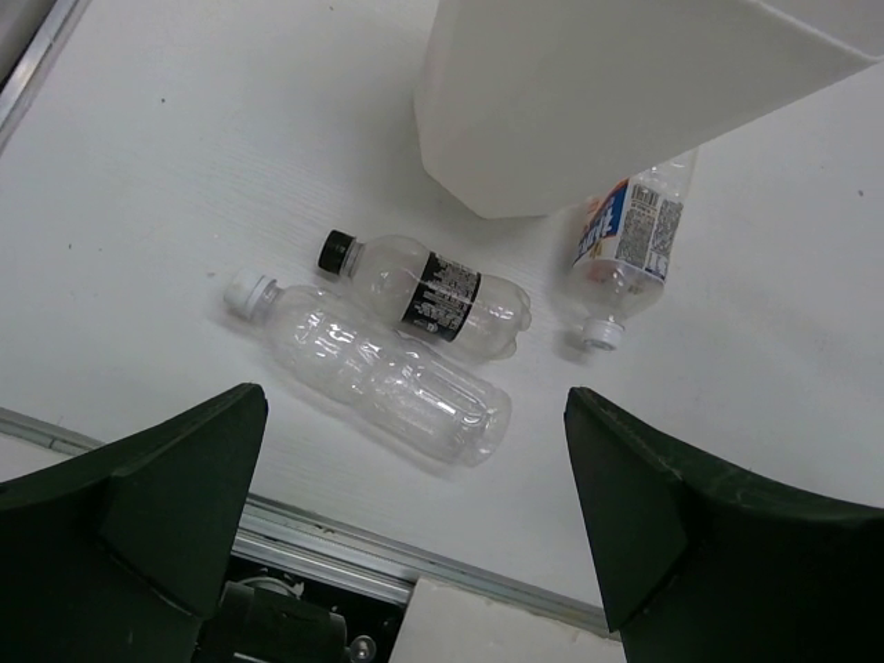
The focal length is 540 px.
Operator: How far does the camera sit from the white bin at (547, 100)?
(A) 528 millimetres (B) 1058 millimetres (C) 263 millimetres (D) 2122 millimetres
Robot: C
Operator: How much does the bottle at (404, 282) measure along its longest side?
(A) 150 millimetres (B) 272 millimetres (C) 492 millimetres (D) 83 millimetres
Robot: A
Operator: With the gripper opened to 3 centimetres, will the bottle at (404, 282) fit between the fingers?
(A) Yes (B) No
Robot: B
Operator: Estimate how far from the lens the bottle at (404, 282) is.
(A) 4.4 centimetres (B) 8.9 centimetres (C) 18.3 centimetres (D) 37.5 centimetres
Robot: D
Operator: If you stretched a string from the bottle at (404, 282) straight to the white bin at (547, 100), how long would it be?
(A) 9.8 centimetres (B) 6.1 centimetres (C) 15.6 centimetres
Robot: C
